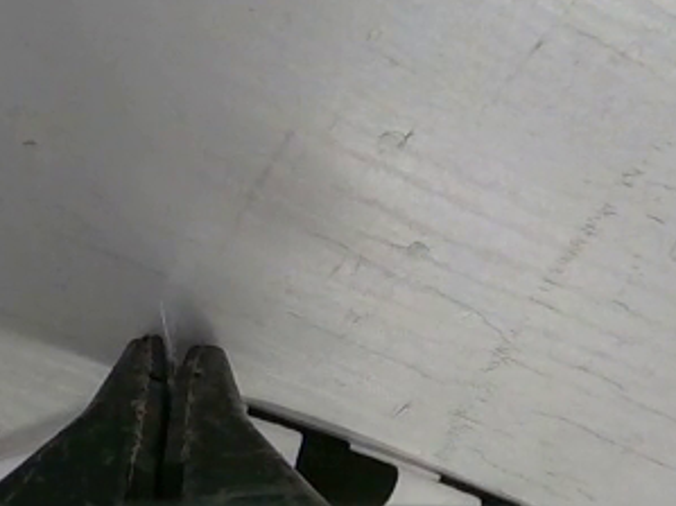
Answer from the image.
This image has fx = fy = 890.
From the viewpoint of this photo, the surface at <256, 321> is 146 mm away.
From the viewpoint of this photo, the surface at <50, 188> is 128 mm away.
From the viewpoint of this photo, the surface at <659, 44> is 129 mm away.
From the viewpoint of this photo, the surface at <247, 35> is 120 mm away.
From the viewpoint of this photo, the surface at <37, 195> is 128 mm away.
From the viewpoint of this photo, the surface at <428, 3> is 121 mm away.
